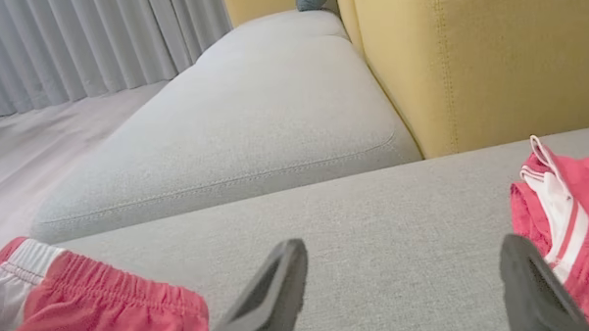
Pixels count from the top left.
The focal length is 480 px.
- more distant: the spot at (51, 111) or the spot at (109, 289): the spot at (51, 111)
- more distant: the spot at (516, 186) or the spot at (70, 139): the spot at (70, 139)
- more distant: the spot at (341, 208) or the spot at (481, 292): the spot at (341, 208)
- lens-to-spot at (415, 280) distance: 11.1 in
- the spot at (51, 111) ↔ the spot at (481, 292) distance: 158.2 in
